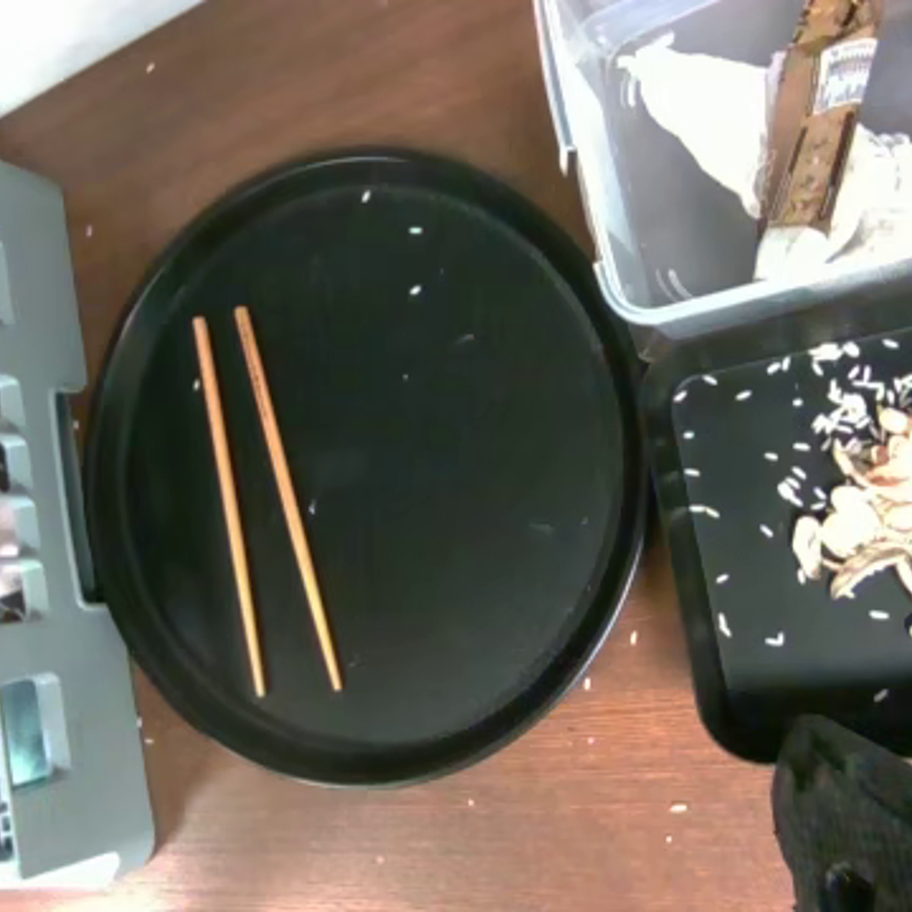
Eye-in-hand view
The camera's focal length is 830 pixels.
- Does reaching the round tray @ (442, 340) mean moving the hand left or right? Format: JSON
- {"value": "right"}
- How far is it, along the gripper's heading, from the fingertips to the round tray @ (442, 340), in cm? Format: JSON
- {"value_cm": 37.4}
